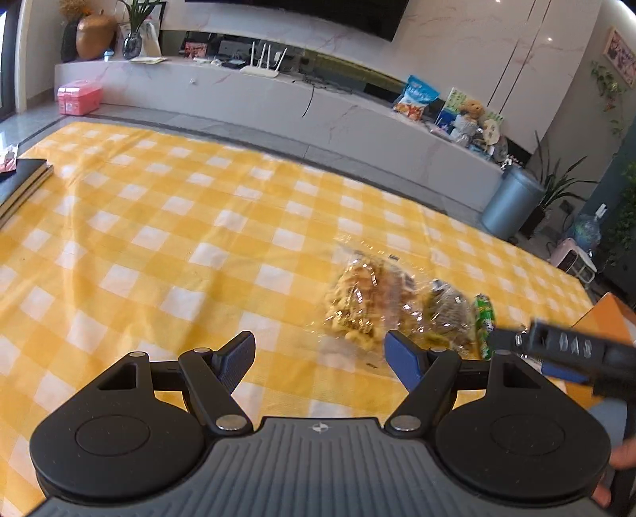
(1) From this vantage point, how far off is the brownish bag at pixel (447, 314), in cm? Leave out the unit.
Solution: 25.2
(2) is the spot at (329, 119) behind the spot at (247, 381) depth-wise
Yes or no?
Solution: Yes.
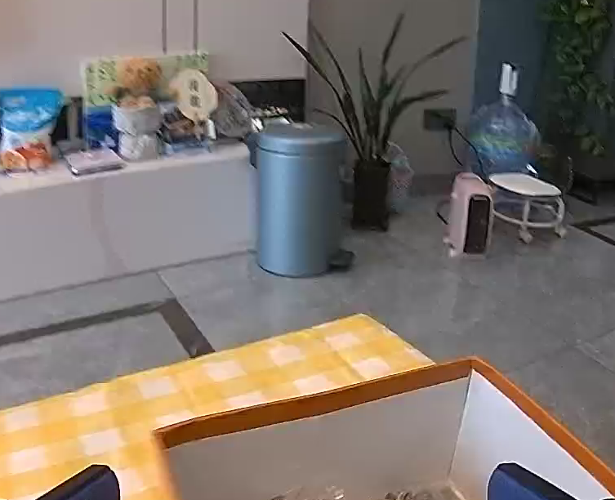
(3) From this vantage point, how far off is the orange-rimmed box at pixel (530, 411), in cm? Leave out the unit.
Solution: 33.2
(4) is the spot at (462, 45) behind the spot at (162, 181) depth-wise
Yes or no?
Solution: Yes.
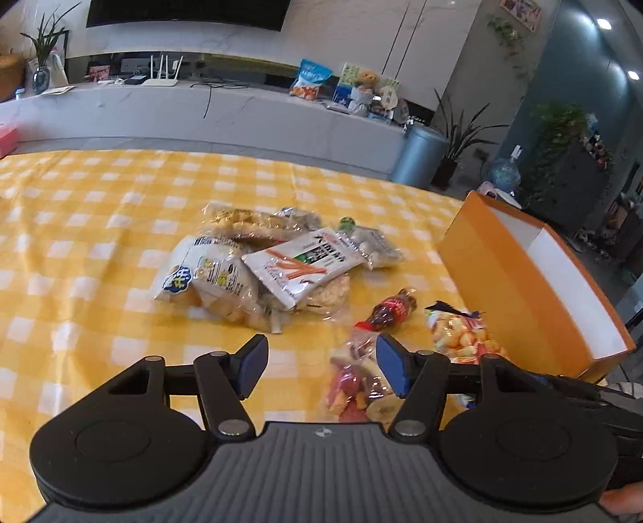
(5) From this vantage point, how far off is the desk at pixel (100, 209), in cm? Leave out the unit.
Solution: 29.5
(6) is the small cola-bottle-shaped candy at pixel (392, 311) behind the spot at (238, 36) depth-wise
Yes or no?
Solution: No.
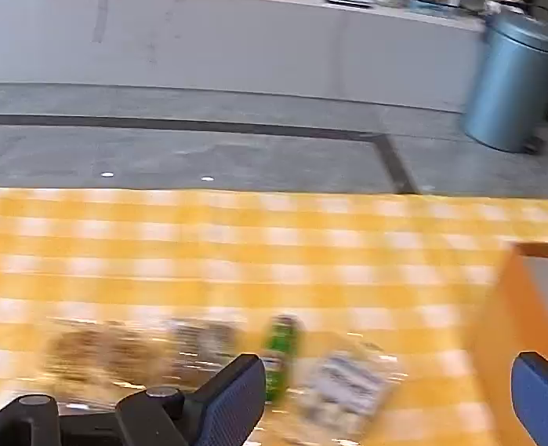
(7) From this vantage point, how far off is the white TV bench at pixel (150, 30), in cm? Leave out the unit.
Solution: 155.6
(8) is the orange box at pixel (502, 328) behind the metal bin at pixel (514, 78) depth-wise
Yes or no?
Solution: No.
